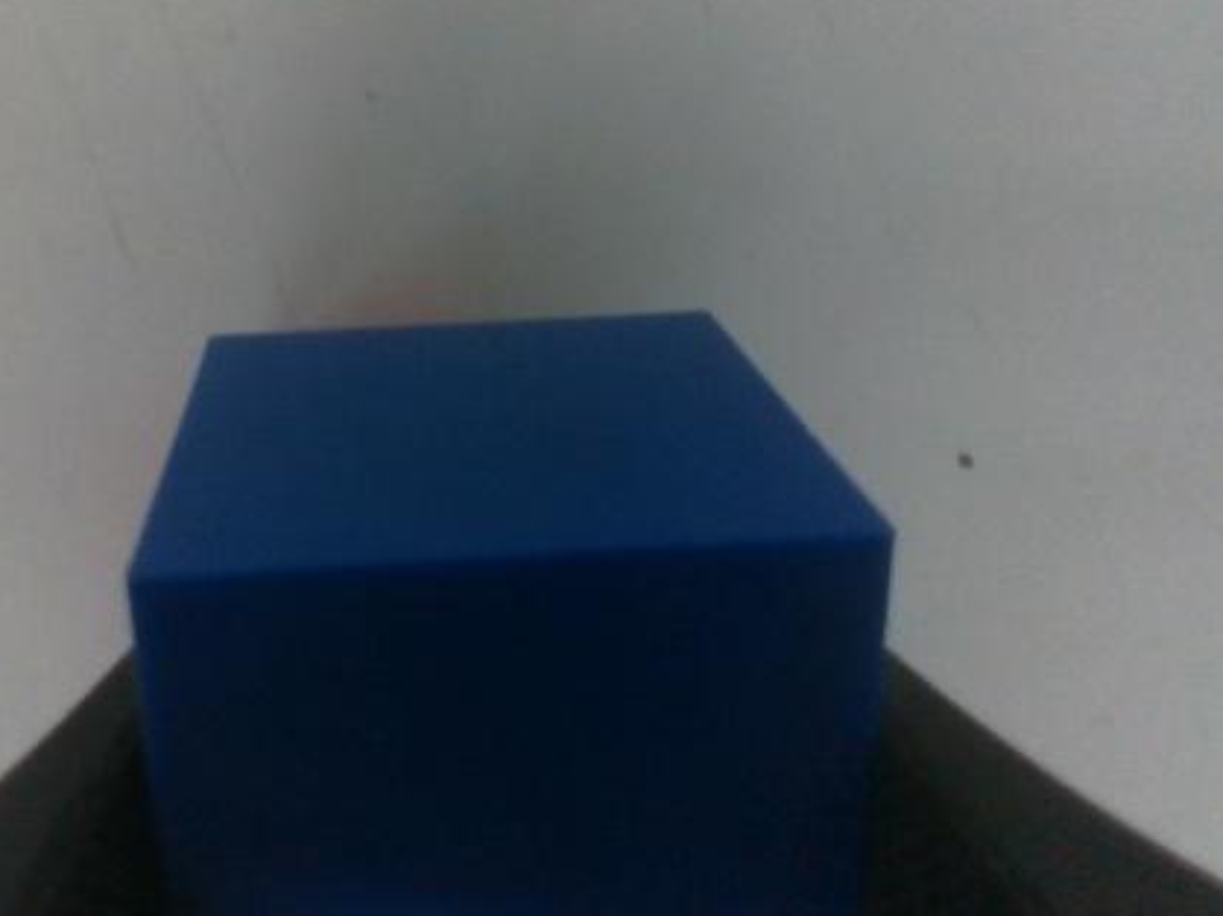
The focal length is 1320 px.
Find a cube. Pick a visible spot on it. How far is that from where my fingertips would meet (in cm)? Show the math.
Where the fingertips would meet: at (515, 714), depth ≈ 11.9 cm
Cube: at (507, 575), depth ≈ 10.6 cm
Forward = object depth − fingertip depth = 10.6 − 11.9 = -1.3 cm
Right of the fingertips ≈ -0.1 cm
Down from the fingertips ≈ -1.4 cm
Straight-line distance = √(forward² + right² + down²) = √((-1.3)² + (-0.1)² + (-1.4)²) = 1.9 cm
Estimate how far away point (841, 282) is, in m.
0.271
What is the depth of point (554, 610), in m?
0.106
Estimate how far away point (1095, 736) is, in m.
0.285
